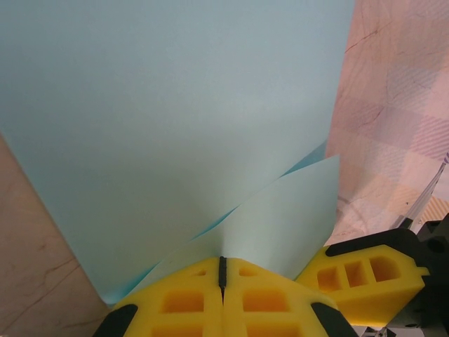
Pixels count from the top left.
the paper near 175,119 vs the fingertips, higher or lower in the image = higher
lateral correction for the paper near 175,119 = left
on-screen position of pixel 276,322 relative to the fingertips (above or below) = below
